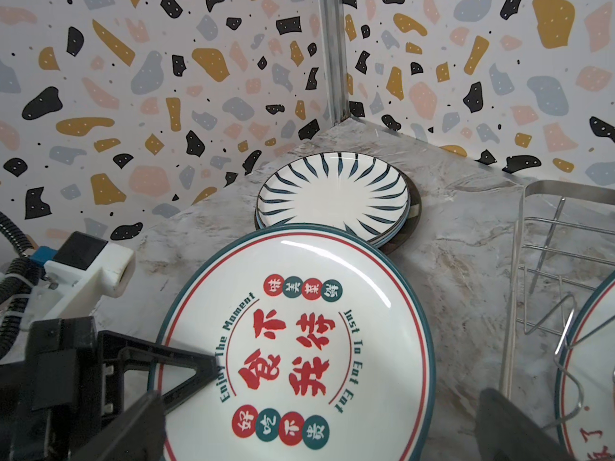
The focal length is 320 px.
Question: What is the depth value of the spot at (260, 59), in inches? Roughly is fine.
Answer: 22 in

Question: How far into the scene is the spot at (286, 97), counting from the camera, in inches? Roughly is fine.
Answer: 25 in

Question: Report the depth value at the spot at (331, 338). Give it in inches. Roughly is fine.
Answer: 10 in

Question: Looking at this photo, what's the depth of the spot at (60, 361), in inches? Roughly is fine.
Answer: 7 in

Question: camera to the spot at (71, 406) distance pls
Give it in inches. Roughly is fine.
Answer: 7 in

Question: What's the camera depth reading for the spot at (571, 419), in inches? Roughly is fine.
Answer: 9 in

Question: Quick one: depth of the spot at (412, 76), in inches? Roughly is fine.
Answer: 21 in

Question: Give an estimate of the distance between the spot at (571, 419) and the spot at (286, 97). Give it in inches. Roughly is fine.
Answer: 24 in

